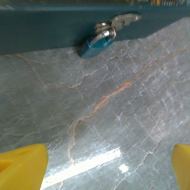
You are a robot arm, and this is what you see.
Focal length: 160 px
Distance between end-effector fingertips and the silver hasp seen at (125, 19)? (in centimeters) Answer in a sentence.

The gap is 8.0cm.

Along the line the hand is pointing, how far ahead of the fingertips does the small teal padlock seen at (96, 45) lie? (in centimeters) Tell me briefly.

Approx. 6.5cm.

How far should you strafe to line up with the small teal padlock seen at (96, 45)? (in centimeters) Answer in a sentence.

It comes to 1.1cm left.

